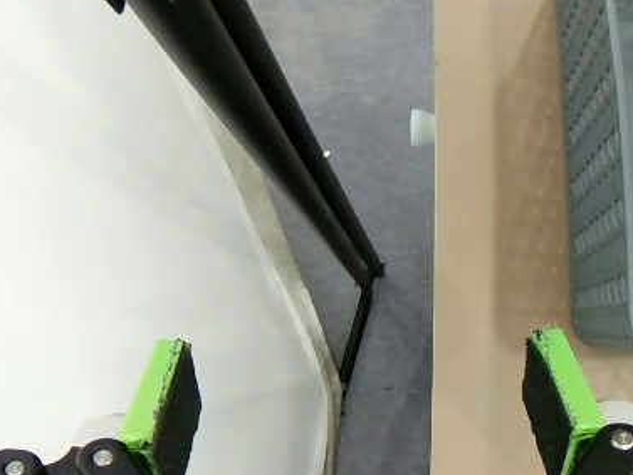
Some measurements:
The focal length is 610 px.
(1) Guess how far the spot at <397, 193> is from the lens. Answer in a sentence.
Solution: The distance from the camera to the spot at <397, 193> is 1326 millimeters.
(2) How far back from the lens is the spot at <81, 259>? Answer in a sentence.
Solution: The depth of the spot at <81, 259> is 534 millimeters.
(3) Depth reading at the spot at <170, 71>? Answer in a sentence.
Solution: The camera is separated from the spot at <170, 71> by 1207 millimeters.
